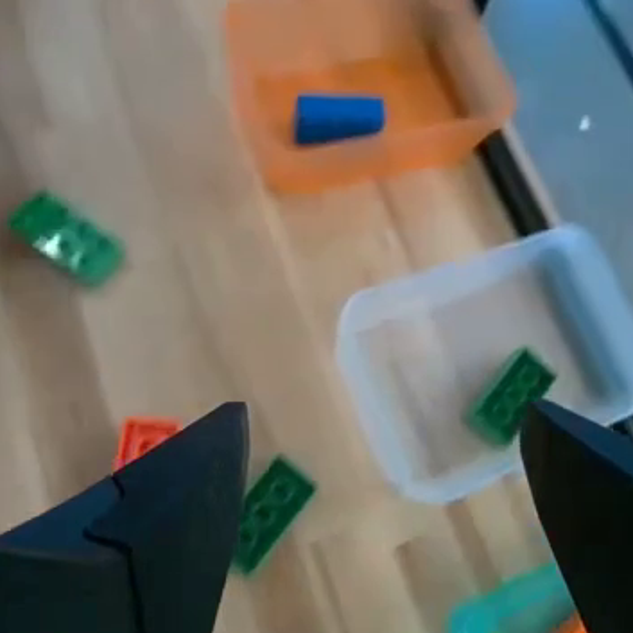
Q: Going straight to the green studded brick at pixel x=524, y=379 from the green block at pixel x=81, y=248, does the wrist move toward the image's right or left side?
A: right
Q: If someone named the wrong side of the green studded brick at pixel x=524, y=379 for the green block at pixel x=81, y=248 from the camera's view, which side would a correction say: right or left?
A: left
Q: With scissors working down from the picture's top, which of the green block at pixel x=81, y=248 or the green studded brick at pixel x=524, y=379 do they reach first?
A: the green block
